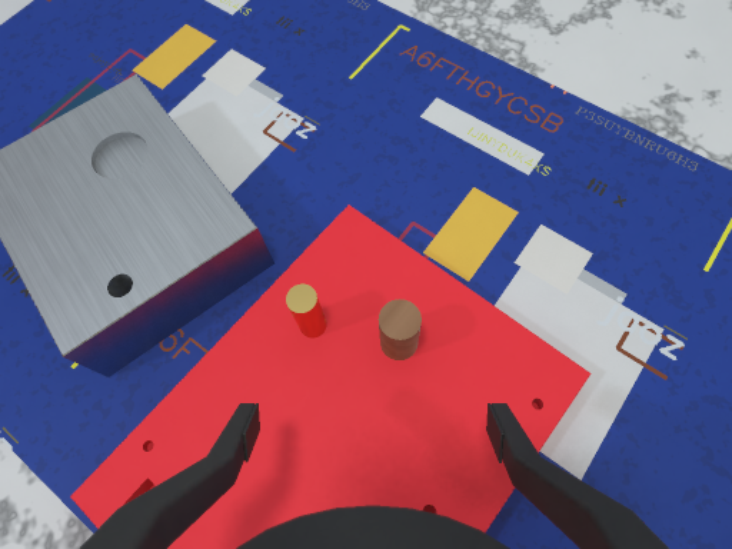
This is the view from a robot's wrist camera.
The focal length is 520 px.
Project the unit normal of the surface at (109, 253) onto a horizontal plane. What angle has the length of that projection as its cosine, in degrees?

90 degrees.

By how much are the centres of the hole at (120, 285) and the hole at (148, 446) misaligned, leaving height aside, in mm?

64mm.

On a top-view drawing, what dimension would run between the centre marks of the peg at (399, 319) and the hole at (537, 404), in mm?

63mm.

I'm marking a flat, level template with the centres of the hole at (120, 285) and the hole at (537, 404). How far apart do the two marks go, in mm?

182mm.

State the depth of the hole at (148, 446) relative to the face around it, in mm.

5mm.

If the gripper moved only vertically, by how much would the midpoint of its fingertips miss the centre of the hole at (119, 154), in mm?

177mm.

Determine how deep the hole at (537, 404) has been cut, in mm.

8mm.

